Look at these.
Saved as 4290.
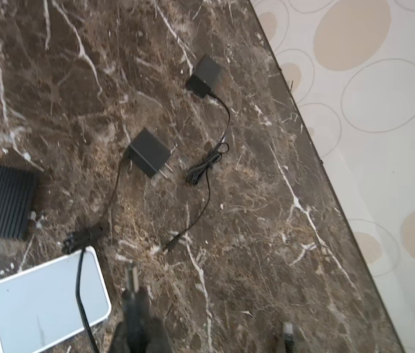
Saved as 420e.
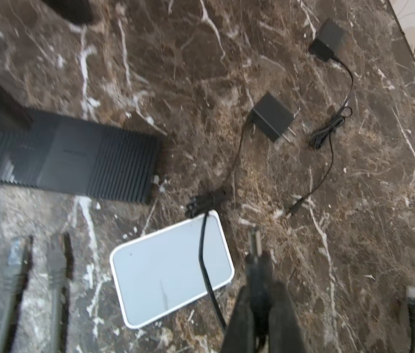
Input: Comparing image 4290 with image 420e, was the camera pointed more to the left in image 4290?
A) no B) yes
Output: A
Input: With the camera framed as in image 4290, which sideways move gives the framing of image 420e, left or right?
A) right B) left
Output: B
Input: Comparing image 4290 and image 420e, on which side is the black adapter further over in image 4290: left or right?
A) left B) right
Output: A
